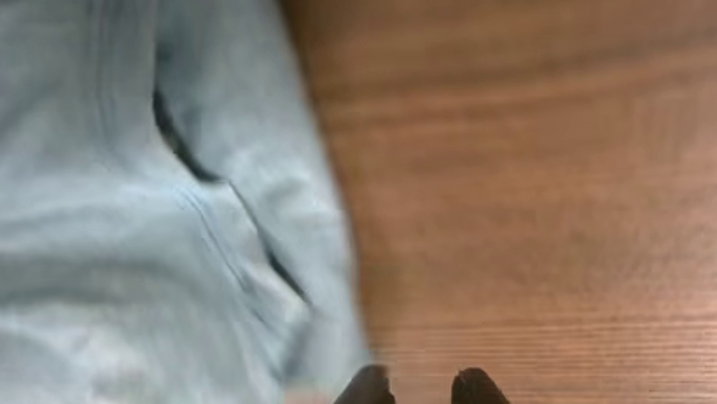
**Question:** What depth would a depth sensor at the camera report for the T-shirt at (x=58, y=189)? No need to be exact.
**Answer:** 24 cm

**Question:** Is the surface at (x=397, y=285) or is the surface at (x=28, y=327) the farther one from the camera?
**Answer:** the surface at (x=28, y=327)

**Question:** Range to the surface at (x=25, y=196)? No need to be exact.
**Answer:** 25 cm

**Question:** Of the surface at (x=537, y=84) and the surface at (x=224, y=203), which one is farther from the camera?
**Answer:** the surface at (x=224, y=203)

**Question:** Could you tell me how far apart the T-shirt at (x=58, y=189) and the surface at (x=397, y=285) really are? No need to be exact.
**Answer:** 14 cm

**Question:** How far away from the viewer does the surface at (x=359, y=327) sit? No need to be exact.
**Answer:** 22 cm

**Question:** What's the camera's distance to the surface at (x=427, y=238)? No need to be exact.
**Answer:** 20 cm

